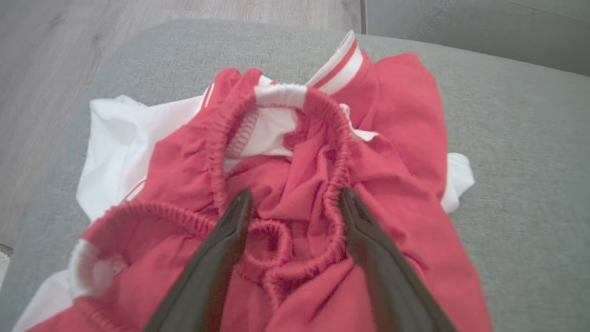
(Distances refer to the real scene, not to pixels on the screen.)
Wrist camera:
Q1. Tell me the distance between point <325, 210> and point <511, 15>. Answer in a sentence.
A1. Point <325, 210> and point <511, 15> are 462 millimetres apart.

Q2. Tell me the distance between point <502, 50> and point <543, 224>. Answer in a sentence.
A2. Point <502, 50> and point <543, 224> are 363 millimetres apart.

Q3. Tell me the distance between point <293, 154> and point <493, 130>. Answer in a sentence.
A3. Point <293, 154> and point <493, 130> are 165 millimetres apart.

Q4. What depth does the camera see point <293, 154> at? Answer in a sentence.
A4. Point <293, 154> is at a depth of 111 millimetres.

